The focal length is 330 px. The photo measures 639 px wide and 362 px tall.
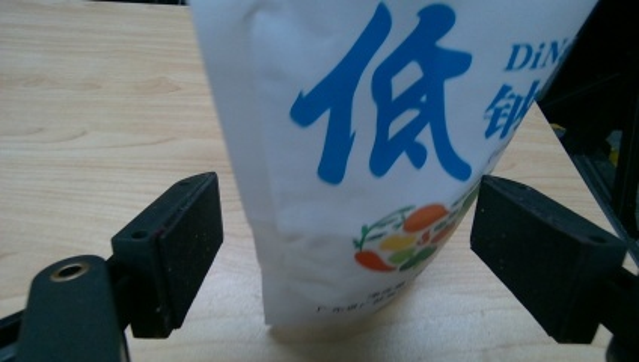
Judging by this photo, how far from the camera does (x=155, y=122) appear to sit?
0.241 metres

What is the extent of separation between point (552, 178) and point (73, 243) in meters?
0.285

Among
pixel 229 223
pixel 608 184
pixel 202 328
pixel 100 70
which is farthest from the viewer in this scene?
pixel 608 184

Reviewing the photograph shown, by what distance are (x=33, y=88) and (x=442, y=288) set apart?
34.2cm

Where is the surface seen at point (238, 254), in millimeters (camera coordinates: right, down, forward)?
(-42, 38, 171)

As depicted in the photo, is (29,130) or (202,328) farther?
(29,130)

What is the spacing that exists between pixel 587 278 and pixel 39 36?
0.460 meters

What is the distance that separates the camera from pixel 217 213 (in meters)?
0.102

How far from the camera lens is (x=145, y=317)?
2.74 inches

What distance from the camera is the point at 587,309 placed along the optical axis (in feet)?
0.220

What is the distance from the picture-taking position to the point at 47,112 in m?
0.249

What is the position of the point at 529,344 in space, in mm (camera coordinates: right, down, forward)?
(93, 72, 143)

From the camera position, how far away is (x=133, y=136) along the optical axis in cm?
23.1

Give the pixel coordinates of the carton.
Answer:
(377, 144)

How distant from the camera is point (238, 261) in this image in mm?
168

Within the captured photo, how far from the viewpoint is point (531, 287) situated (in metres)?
0.077

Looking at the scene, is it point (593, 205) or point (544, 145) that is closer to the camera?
point (593, 205)

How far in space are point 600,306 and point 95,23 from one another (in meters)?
0.460
